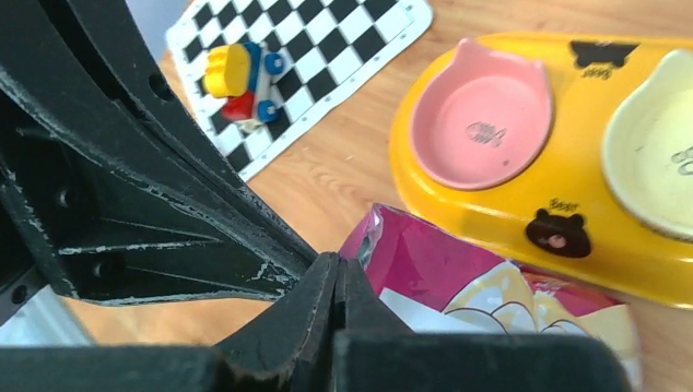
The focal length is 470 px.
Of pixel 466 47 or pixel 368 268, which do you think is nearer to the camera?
pixel 368 268

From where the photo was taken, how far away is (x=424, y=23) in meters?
0.517

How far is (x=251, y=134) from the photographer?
2.023 feet

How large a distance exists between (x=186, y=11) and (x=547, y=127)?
1.993 feet

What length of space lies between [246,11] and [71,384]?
71.2 centimetres

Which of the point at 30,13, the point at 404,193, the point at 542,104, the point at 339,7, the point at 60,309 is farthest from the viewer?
the point at 60,309

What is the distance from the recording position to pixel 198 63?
70.8 cm

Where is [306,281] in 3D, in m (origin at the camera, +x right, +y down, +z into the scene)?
(-0.010, 0.022, 0.119)

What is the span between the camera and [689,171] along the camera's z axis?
33.3 cm

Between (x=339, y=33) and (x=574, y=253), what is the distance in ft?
1.233

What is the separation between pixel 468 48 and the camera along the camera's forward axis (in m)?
0.417

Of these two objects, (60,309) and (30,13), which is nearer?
(30,13)

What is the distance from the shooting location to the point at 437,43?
0.504m

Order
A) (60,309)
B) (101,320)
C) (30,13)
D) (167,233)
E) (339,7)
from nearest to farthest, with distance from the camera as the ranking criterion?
1. (30,13)
2. (167,233)
3. (339,7)
4. (101,320)
5. (60,309)

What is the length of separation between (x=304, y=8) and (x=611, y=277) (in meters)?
0.483

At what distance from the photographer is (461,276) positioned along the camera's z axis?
0.590 feet

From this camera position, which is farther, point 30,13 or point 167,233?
point 167,233

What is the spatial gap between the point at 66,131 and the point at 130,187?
2.8 centimetres

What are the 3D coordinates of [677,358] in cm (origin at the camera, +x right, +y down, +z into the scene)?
(24.6, 12.1, 33.6)

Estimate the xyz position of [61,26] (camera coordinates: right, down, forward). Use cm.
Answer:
(-7.4, -4.4, 12.3)

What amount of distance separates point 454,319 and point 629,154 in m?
0.263

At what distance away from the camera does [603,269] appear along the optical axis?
0.355m

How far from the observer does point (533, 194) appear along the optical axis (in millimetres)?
375
